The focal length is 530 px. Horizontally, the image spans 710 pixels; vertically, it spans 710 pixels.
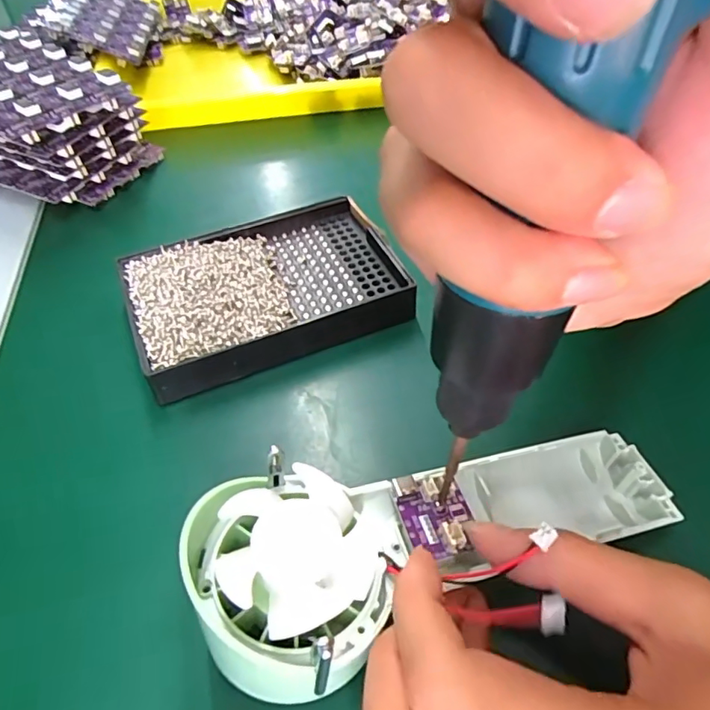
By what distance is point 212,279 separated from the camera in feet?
0.898

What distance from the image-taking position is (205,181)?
375 mm

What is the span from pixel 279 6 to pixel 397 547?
0.504 metres

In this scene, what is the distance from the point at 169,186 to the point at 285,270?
5.61 inches

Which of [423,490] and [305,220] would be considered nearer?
[423,490]

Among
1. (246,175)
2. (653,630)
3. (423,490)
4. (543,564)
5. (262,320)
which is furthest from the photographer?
(246,175)

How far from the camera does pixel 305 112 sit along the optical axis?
42.3 centimetres

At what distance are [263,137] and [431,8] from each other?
21.4 centimetres

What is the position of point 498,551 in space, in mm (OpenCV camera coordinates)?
(44, 60, 161)

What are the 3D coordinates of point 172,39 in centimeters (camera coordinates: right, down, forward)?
(-17.9, -30.8, 51.6)

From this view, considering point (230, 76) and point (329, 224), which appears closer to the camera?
point (329, 224)

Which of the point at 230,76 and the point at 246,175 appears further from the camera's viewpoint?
the point at 230,76

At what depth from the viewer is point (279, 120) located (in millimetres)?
420

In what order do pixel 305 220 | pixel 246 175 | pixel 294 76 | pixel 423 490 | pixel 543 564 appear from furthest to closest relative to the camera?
pixel 294 76 → pixel 246 175 → pixel 305 220 → pixel 423 490 → pixel 543 564

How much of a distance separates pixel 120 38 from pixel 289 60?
0.150 m

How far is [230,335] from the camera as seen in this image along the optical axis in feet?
0.824

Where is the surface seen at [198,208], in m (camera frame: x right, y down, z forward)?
(-0.107, -0.100, 0.361)

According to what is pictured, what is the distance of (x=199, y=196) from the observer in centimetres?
36.6

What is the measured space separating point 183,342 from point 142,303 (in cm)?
3.5

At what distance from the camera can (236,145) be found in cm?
40.5

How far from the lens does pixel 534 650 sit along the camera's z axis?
0.589ft

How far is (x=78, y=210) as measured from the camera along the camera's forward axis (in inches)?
13.52

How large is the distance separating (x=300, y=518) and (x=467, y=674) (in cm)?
6.3
